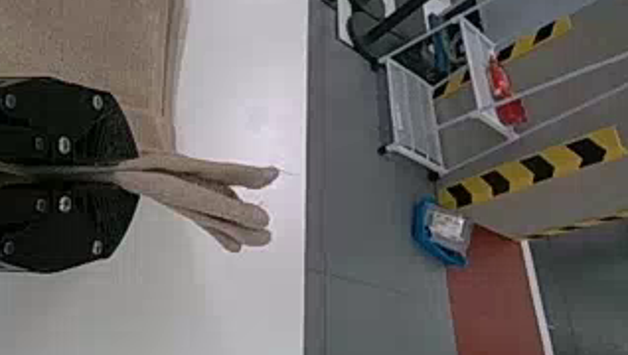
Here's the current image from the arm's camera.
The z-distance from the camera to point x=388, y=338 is 164.9 centimetres.
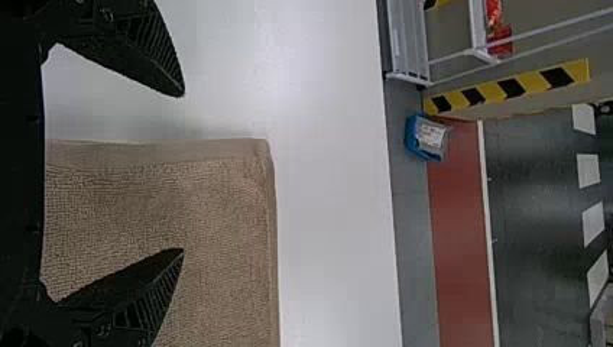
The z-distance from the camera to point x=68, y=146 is 18.0 centimetres.
